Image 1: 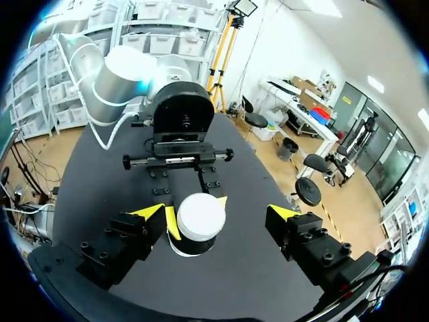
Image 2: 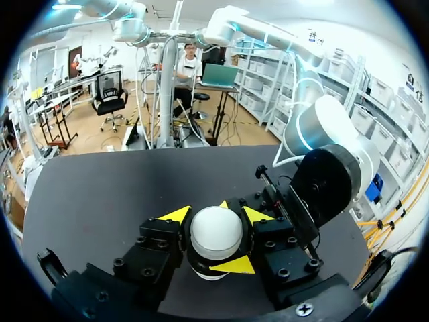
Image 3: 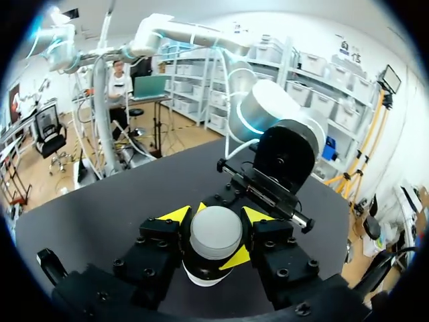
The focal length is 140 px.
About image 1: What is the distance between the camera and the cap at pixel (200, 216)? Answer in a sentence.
Relative to the camera, the cap at pixel (200, 216) sits at a depth of 0.11 m.

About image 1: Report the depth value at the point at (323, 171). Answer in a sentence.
Seen from the camera, the point at (323, 171) lies at a depth of 1.09 m.

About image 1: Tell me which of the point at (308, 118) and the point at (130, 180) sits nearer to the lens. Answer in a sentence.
Between the point at (130, 180) and the point at (308, 118), the nearer to the camera turns out to be the point at (130, 180).

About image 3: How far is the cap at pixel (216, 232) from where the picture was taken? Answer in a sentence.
Relative to the camera, the cap at pixel (216, 232) sits at a depth of 0.08 m.

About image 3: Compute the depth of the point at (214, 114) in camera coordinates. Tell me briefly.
The point at (214, 114) is at a depth of 2.29 m.

